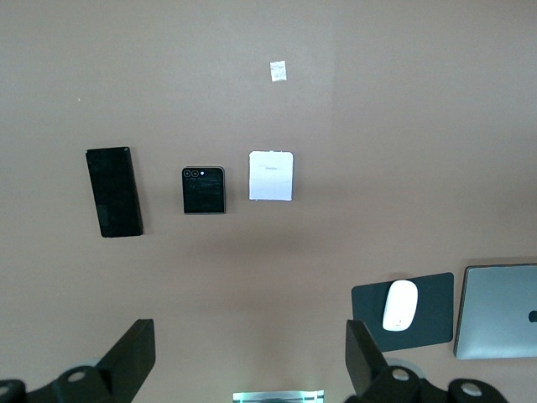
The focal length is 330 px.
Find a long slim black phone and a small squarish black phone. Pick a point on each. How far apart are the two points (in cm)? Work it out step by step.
Long slim black phone: pixel (109, 164), depth ≈ 54.9 cm
Small squarish black phone: pixel (204, 185), depth ≈ 56.4 cm
Offset in the image plane ≈ 16.2 cm
Depth offset = 56.4 - 54.9 = 1.5 cm
Straight-line distance = sqrt(offset in the image plane^2 + depth offset^2) = sqrt(16.2^2 + 1.5^2) = 16.3 cm
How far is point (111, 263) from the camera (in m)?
0.604
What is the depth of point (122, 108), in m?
0.537
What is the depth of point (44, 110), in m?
0.532
